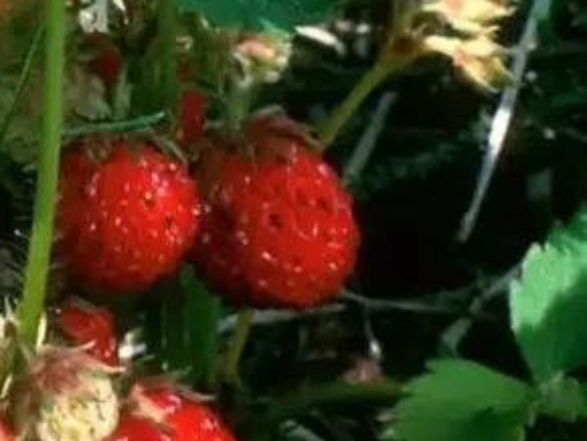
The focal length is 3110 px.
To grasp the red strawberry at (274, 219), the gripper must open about 1.5 cm.
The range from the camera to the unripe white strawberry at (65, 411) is 26.5 cm.
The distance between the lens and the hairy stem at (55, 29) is 25.9 cm.
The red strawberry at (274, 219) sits 28.8 cm from the camera.
